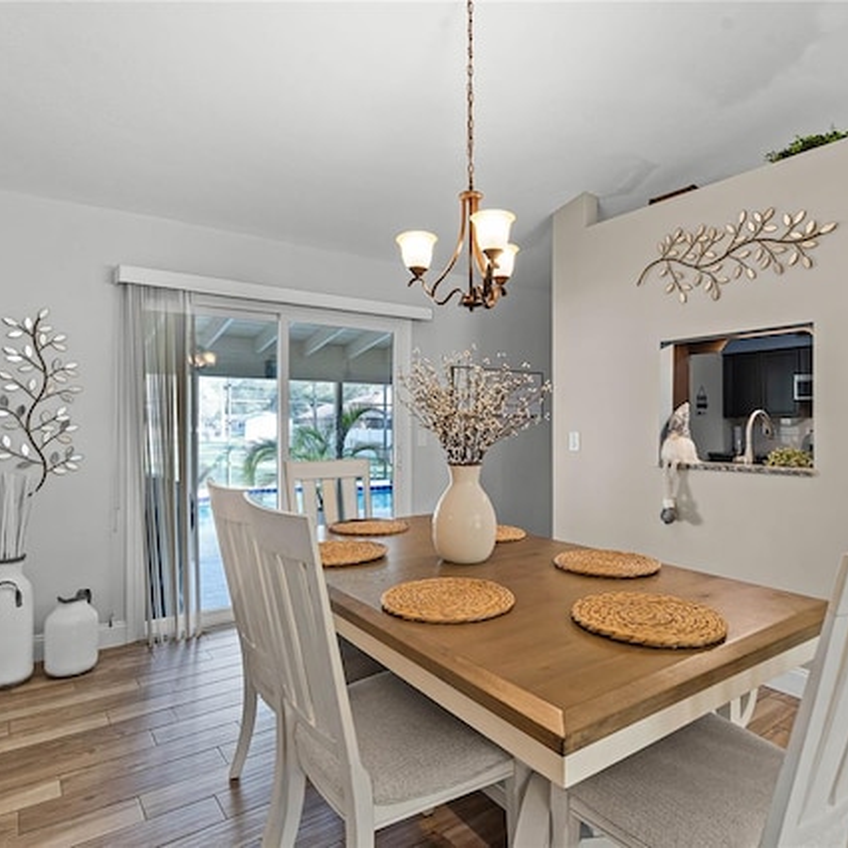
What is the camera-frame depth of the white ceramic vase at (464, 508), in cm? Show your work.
Opposite edges: (464, 464), (464, 565)
Actual size across the line of sight ≈ 29.9 cm
Size in pixels = 565 - 464 = 101 px
Focal length ≈ 590 px
Depth = focal length · actual size / size in pixels = 590 · 29.9 / 101 = 174.7 cm
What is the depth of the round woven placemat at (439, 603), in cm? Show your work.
Opposite edges: (380, 600), (516, 600)
Actual size across the line of sight ≈ 31.9 cm
Size in pixels = 516 - 380 = 136 px
Depth = focal length · actual size / size in pixels = 590 · 31.9 / 136 = 138.4 cm
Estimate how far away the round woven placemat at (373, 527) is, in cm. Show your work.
Opposite edges: (328, 527), (408, 527)
Actual size across the line of sight ≈ 31.6 cm
Size in pixels = 408 - 328 = 80 px
Depth = focal length · actual size / size in pixels = 590 · 31.6 / 80 = 233.1 cm
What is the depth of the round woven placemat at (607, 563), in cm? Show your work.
Opposite edges: (553, 559), (661, 568)
Actual size across the line of sight ≈ 31.8 cm
Size in pixels = √((661 - 553)² + (568 - 559)²) = 108 px
Depth = focal length · actual size / size in pixels = 590 · 31.8 / 108 = 173.7 cm
